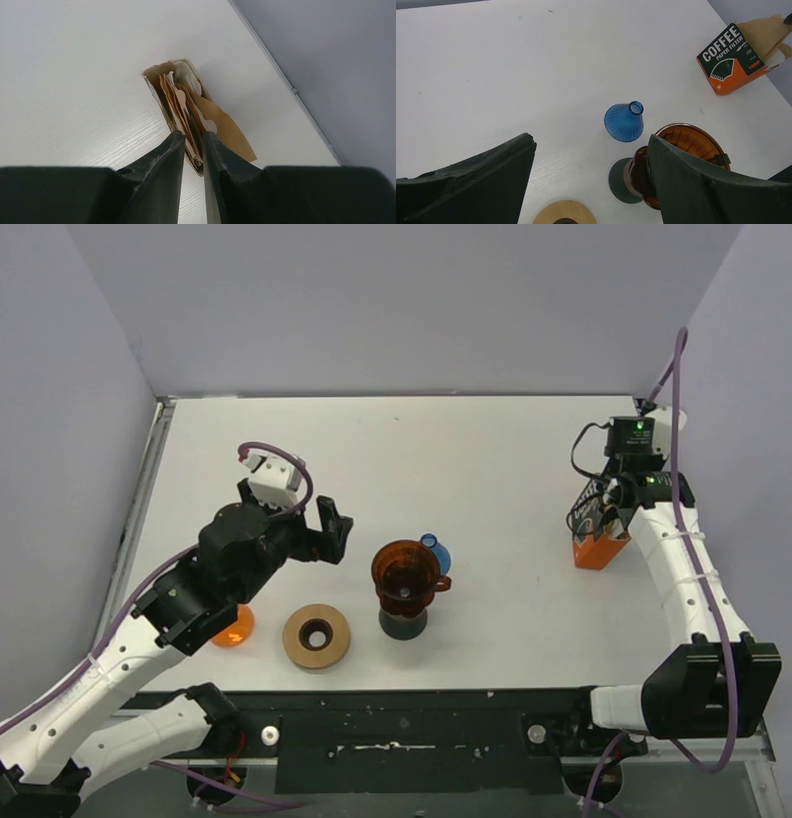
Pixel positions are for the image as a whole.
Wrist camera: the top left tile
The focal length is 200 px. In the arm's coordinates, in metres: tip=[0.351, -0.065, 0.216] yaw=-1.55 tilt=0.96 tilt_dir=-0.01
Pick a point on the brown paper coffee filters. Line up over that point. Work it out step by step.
Brown paper coffee filters: at (187, 104)
Spot straight below the gripper: (191, 134)
Gap right in the picture ≈ -0.005 m
Gap up in the picture ≈ 0.027 m
Picture right, in the arm's axes = (cos(yaw), sin(yaw)) = (cos(-1.55), sin(-1.55)) = (0.021, -1.000)
Picture up, in the arm's axes = (-sin(yaw), cos(yaw)) = (1.000, 0.021)
Move = gap right · picture right + gap up · picture up = -0.005 · (0.021, -1.000) + 0.027 · (1.000, 0.021) = (0.027, 0.006) m
Target = tip + move = (0.351, -0.065) + (0.027, 0.006) = (0.378, -0.059) m
Length of the move = √(0.027² + 0.006²) = 0.028 m
Lined up already (within 0.02 m)? 0.028 ≥ 0.02, so no
